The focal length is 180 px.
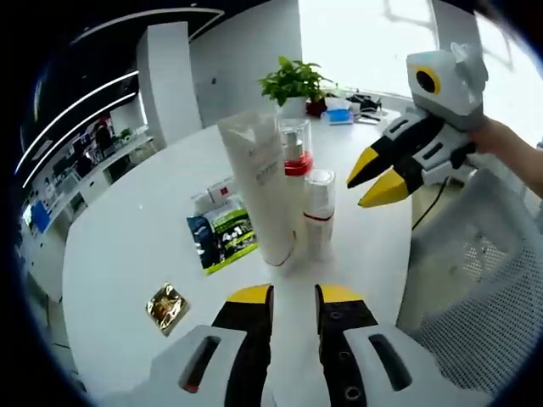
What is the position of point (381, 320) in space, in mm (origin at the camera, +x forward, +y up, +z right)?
(155, -126, 104)

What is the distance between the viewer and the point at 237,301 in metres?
0.082

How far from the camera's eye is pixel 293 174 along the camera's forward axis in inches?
6.61

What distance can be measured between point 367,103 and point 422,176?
1.295 meters

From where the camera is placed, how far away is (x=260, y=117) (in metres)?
0.113

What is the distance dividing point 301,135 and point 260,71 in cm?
275.5

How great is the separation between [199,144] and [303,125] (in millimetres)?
743

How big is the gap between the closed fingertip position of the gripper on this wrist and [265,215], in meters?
0.053

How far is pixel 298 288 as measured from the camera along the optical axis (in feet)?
0.665

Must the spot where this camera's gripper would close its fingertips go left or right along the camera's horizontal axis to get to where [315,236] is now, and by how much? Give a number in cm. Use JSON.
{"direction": "right", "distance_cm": 3.0}

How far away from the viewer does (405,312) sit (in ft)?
0.510

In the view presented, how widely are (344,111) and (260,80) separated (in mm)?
517

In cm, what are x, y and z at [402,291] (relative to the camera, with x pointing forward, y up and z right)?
(17.7, -10.4, 14.2)

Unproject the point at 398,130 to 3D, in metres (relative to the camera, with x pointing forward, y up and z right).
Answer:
(0.148, 0.081, 0.112)

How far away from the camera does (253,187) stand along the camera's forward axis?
0.413 ft

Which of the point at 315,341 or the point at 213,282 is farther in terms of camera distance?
the point at 213,282

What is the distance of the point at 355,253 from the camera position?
234 mm

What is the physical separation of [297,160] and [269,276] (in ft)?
0.480

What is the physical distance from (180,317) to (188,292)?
3.9 cm

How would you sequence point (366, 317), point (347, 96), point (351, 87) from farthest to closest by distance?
point (351, 87), point (347, 96), point (366, 317)

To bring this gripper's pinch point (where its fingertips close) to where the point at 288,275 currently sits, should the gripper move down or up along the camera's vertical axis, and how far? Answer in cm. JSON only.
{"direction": "down", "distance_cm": 3.4}

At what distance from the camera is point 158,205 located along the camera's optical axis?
37.0cm

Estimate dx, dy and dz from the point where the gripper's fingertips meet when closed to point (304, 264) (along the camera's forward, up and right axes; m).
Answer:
(0.104, -0.023, 0.022)

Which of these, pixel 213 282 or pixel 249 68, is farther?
pixel 249 68

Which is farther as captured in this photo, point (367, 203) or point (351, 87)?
point (351, 87)

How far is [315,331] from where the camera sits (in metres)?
0.159

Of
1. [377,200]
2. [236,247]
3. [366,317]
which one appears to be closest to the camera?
[366,317]
